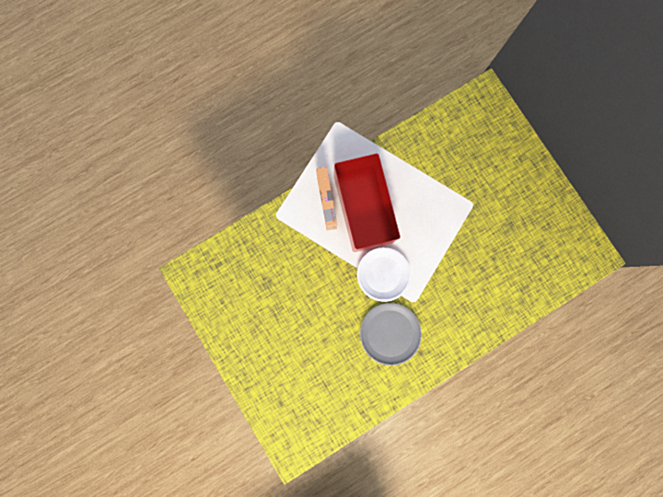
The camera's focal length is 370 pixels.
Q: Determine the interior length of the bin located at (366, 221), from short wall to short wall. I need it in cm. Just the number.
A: 21.7
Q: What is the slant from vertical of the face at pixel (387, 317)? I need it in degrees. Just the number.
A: 90
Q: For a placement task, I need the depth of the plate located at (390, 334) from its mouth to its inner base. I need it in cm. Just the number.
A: 0.9
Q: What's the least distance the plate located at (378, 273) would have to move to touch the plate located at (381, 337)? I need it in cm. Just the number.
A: 0.7
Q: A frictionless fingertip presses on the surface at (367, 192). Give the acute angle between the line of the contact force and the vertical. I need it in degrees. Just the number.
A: 0
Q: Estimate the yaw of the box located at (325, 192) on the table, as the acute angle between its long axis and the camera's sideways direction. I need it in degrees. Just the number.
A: 80
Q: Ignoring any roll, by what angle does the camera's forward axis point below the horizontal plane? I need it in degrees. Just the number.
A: 85
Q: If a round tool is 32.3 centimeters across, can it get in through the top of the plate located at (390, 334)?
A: Nope
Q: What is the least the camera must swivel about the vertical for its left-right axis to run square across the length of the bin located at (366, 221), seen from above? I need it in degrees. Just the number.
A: 17
